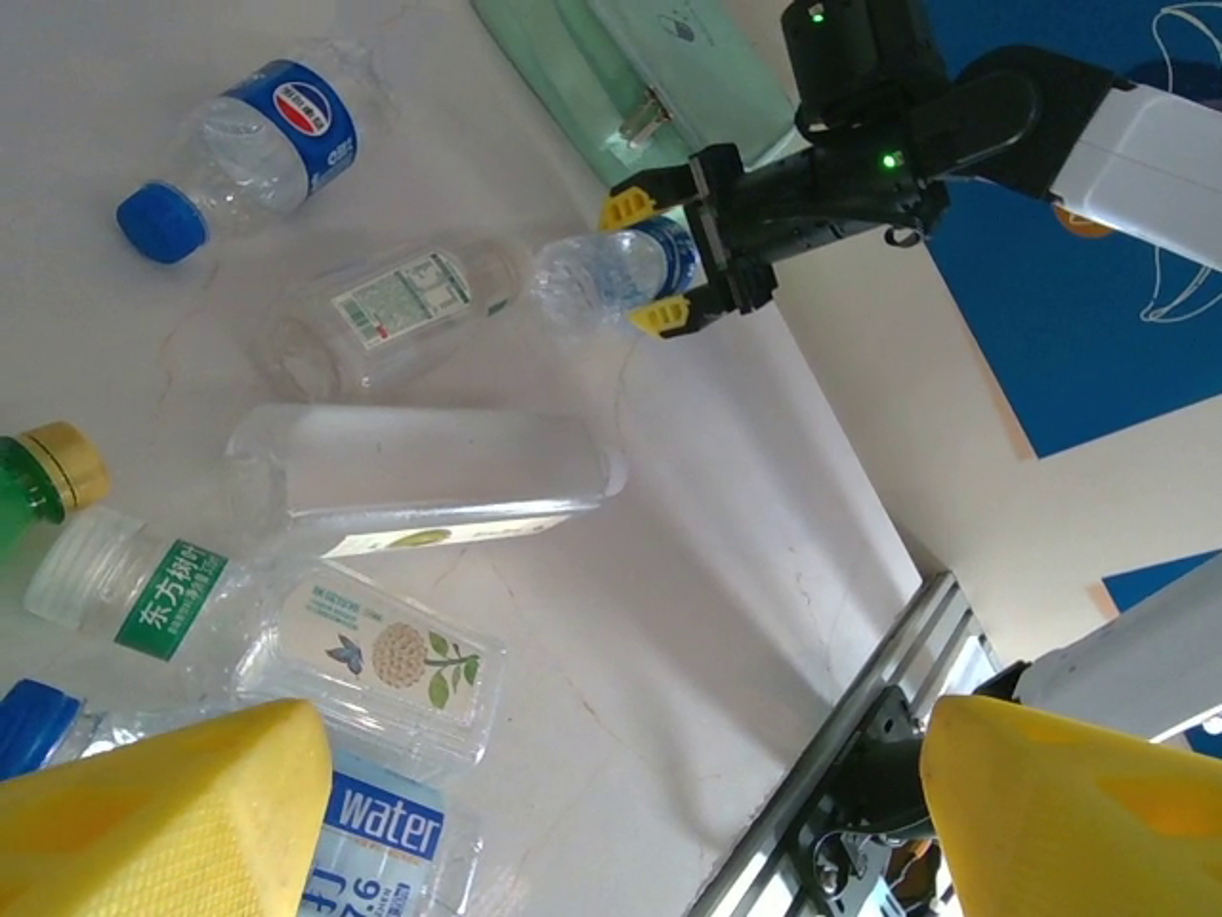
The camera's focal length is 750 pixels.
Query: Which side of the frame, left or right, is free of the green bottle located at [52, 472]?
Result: Right
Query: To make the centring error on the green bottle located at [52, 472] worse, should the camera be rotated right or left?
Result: Right
